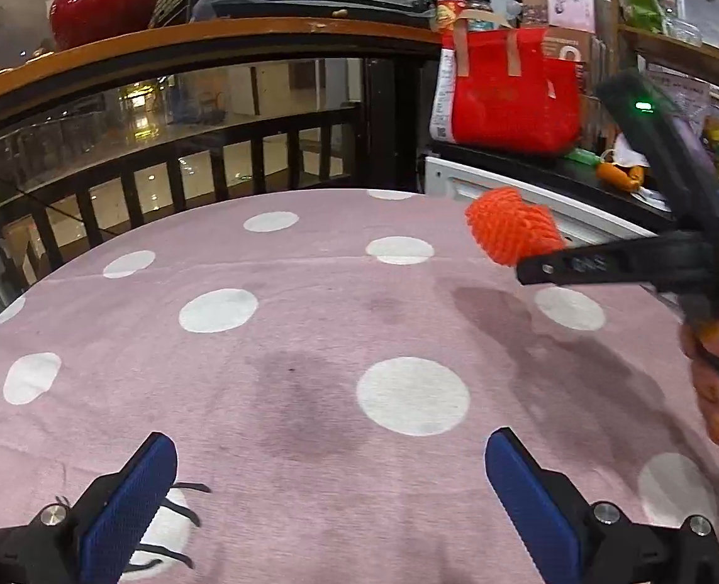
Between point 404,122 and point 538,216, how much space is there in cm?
110.4

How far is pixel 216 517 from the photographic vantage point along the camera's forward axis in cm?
16.1

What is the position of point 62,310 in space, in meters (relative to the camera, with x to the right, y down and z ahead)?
(-0.315, 0.013, 0.323)

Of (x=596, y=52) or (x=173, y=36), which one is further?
(x=596, y=52)

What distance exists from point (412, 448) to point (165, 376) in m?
0.178

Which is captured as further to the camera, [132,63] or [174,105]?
[174,105]

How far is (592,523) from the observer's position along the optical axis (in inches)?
2.39

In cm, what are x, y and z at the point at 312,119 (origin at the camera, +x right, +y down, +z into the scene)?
(-15.0, -59.6, 122.8)

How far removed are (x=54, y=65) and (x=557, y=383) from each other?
605 millimetres

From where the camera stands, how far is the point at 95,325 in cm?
30.0

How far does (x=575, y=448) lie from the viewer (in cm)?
19.2

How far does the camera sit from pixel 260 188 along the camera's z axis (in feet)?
4.036

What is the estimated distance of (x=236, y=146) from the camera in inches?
43.82

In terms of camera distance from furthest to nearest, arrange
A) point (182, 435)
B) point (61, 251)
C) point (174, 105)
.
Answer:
point (174, 105) → point (61, 251) → point (182, 435)

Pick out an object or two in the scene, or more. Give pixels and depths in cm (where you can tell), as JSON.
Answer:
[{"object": "net", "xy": [509, 230]}, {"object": "dark wooden railing", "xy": [204, 153], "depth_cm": 104.7}, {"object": "tablecloth", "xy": [305, 356], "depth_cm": 26.9}]

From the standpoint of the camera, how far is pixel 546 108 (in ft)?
1.925

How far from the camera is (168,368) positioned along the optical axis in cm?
25.4

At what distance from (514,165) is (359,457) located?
2.084 feet
